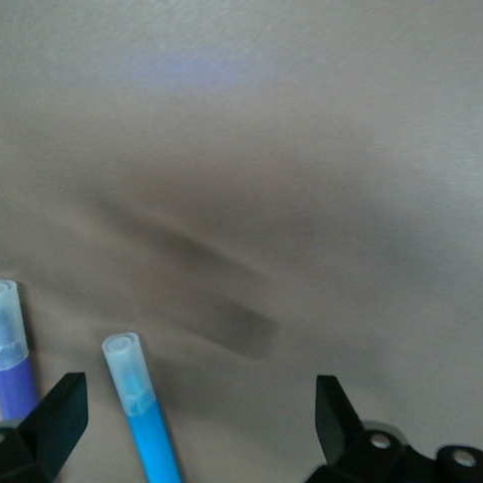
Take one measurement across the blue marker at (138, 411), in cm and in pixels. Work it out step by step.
True size ≈ 1.4 cm
Endpoints: (126, 416), (158, 405)
Size in pixels = √((158 − 126)² + (416 − 405)²) = 34 px
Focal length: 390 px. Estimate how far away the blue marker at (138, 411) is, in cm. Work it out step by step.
Distance = focal length × true size / size in pixels = 390 × 1.4 / 34 = 16.1 cm
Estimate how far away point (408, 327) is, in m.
0.168
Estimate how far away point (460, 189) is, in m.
0.145
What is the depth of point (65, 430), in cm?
13.0
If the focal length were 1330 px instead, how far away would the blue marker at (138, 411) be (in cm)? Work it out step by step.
Distance = focal length × true size / size in pixels = 1330 × 1.4 / 34 = 54.8 cm
